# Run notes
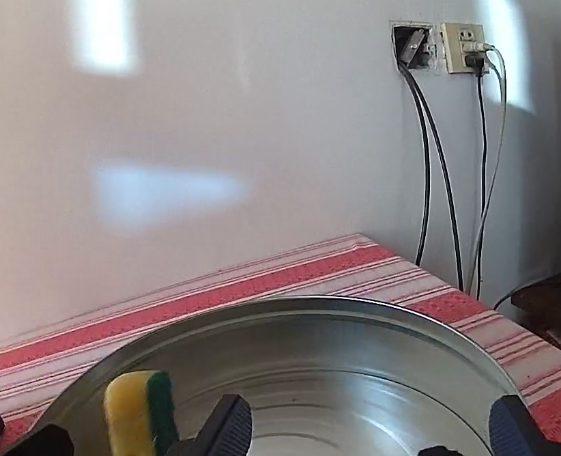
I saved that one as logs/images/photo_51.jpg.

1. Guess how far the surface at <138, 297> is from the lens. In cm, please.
52.9
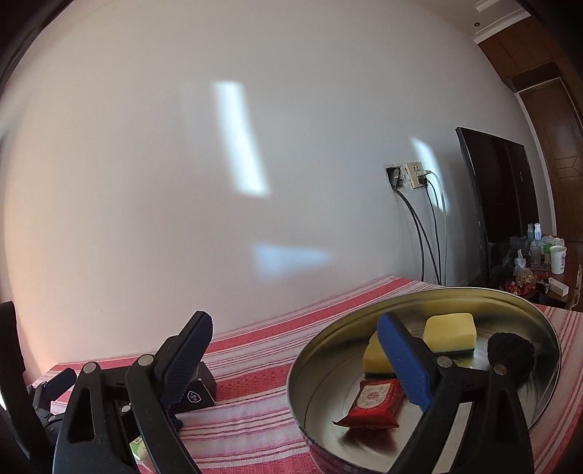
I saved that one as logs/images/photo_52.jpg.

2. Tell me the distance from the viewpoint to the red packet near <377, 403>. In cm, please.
14.8
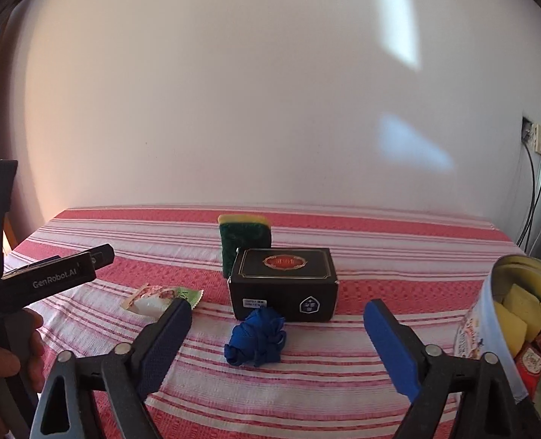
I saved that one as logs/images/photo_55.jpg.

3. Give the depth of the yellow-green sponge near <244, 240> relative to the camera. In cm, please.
21.4
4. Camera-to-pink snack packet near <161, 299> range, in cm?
18.3
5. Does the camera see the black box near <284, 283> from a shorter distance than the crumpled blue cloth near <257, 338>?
no
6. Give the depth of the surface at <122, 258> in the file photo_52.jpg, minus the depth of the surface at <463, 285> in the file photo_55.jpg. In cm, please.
22.1
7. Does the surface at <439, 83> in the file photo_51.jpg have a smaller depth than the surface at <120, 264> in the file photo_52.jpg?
no
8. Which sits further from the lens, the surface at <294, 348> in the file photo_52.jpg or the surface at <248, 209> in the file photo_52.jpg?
surface at <248, 209> in the file photo_52.jpg
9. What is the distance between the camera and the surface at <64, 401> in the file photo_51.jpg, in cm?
21.9
